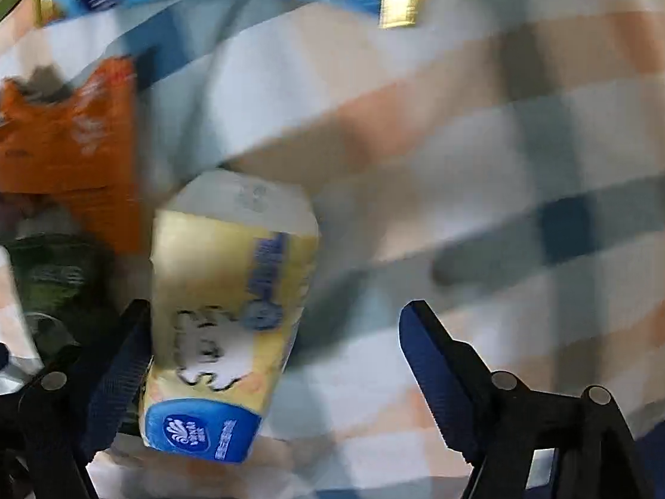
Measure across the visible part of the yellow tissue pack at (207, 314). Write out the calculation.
True size: about 4.1 cm
Edge pixels: (150, 300), (294, 336)
Apparent size = sqrt((294 - 150)^2 + (336 - 300)^2) = 148 px
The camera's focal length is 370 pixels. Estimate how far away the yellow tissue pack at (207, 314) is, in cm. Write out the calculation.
Distance from the camera = focal length * true size / apparent size = 370 * 4.1 / 148 = 10.2 cm
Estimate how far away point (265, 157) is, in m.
0.14
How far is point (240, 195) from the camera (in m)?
0.11
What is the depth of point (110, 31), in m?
0.14
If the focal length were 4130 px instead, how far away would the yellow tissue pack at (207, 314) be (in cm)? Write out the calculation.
Distance from the camera = focal length * true size / apparent size = 4130 * 4.1 / 148 = 114.4 cm
